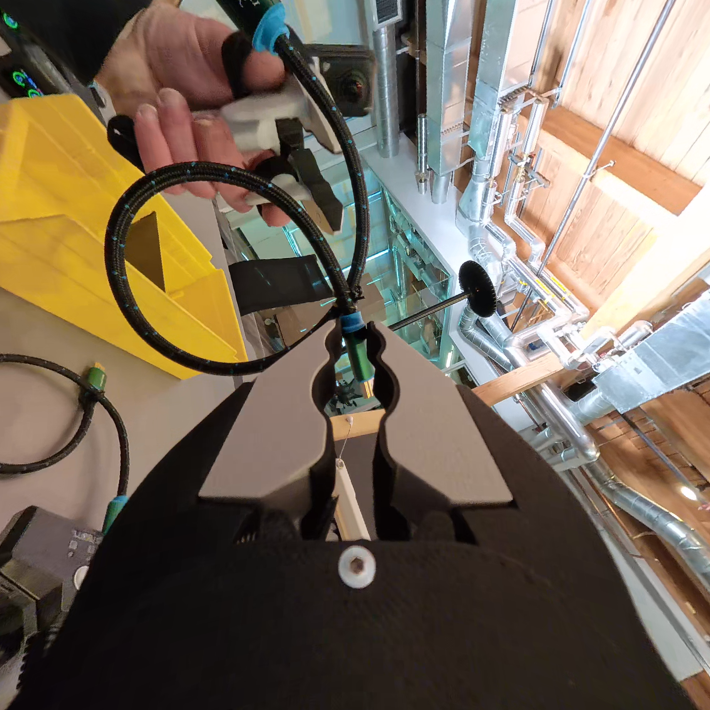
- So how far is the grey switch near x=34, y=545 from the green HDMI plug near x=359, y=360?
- 22.1 centimeters
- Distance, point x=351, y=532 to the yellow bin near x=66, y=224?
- 40.5 centimeters
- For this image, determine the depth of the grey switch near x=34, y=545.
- 18.2 centimeters
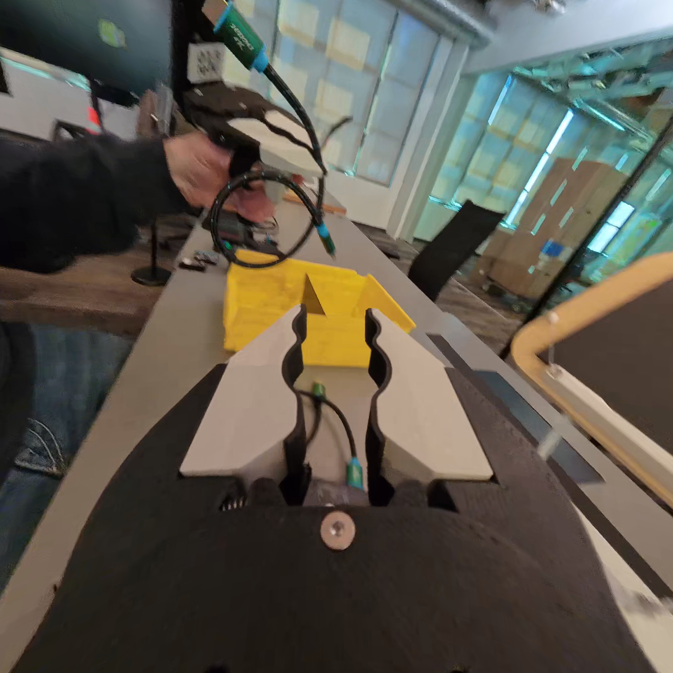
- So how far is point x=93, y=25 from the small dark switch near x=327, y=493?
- 394.9 centimeters
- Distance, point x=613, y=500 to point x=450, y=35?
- 579.8 centimeters
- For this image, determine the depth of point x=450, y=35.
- 394.6 centimeters
